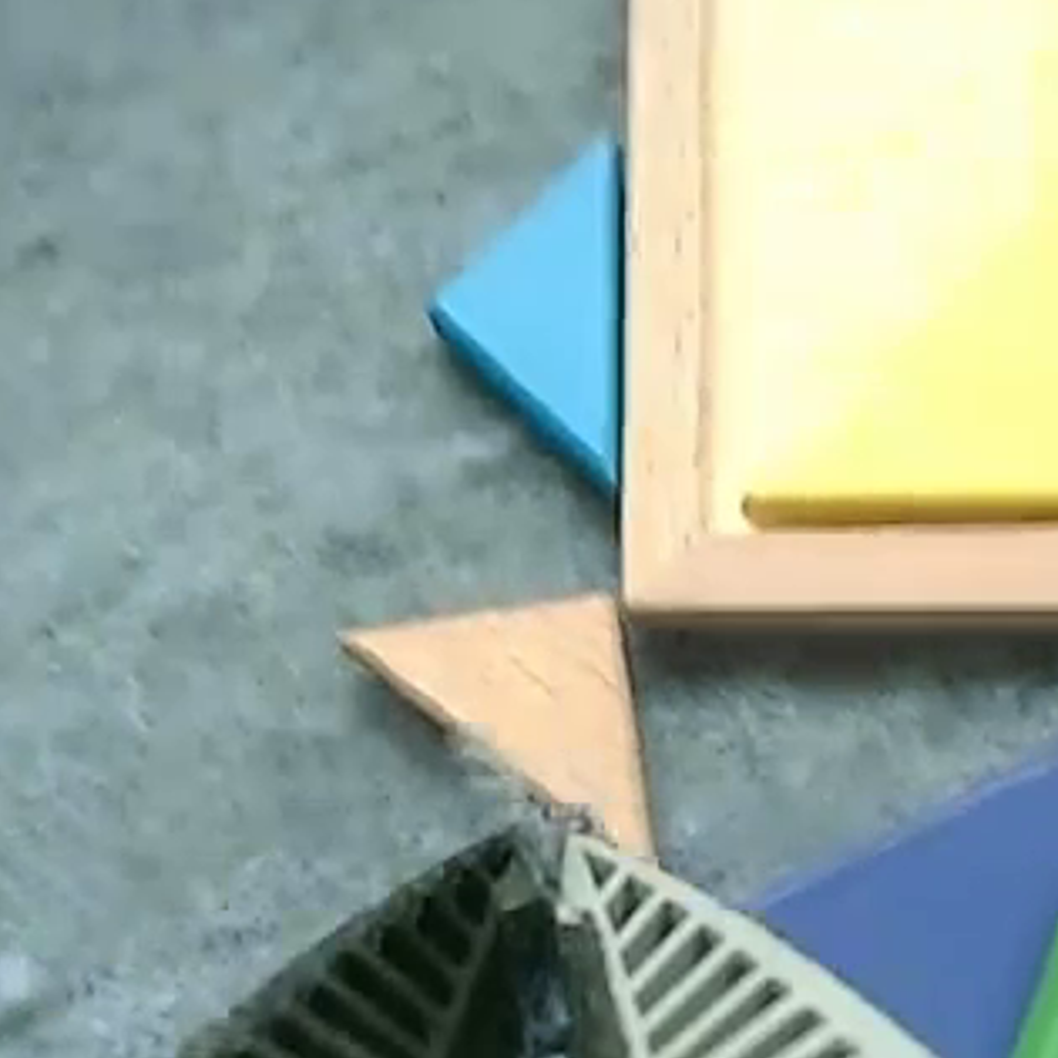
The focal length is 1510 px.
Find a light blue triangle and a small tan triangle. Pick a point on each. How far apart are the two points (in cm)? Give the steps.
Light blue triangle: pixel (525, 314), depth ≈ 19.2 cm
Small tan triangle: pixel (525, 676), depth ≈ 18.2 cm
Gap in the image plane ≈ 4.6 cm
Depth gap = 19.2 − 18.2 = 1.0 cm
Distance = √(gap in the image plane² + depth gap²) = √(4.6² + 1.0²) = 4.7 cm
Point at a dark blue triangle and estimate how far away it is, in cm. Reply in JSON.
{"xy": [935, 918], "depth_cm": 16.8}
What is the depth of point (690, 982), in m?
0.11
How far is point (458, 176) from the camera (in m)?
0.21
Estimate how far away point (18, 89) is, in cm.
21.9
